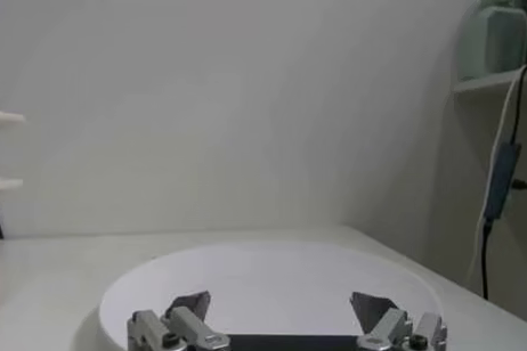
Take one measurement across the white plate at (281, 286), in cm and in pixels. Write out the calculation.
Physical span ≈ 30.9 cm
Edge pixels: (102, 302), (421, 280)
Span in the image = √((421 − 102)² + (302 − 280)²) = 320 px
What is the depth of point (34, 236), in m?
0.649
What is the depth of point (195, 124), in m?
0.667
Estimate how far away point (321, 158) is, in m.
0.729
